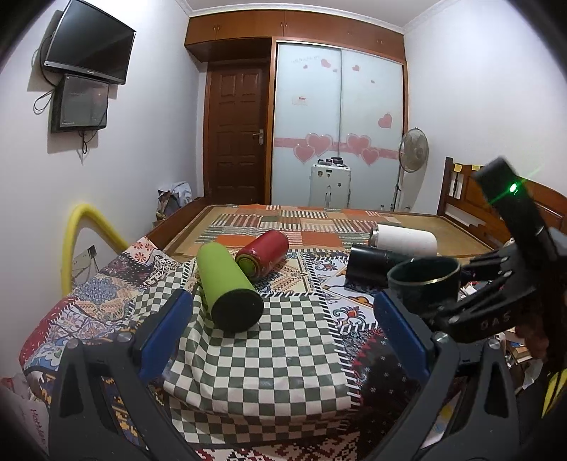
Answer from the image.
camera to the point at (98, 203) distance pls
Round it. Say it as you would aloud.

ninety-seven centimetres

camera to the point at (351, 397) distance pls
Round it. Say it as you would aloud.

sixteen centimetres

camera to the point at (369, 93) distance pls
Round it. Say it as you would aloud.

one hundred ninety-two centimetres

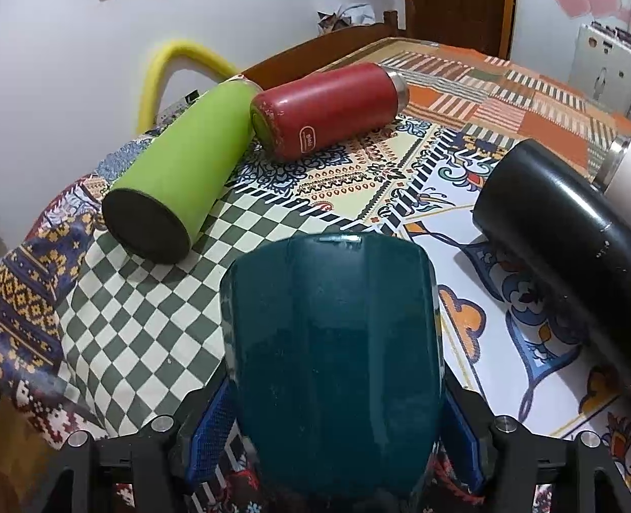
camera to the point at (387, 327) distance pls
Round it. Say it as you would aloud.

eight centimetres

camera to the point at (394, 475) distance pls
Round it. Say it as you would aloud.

six centimetres

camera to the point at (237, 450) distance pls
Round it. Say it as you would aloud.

twelve centimetres

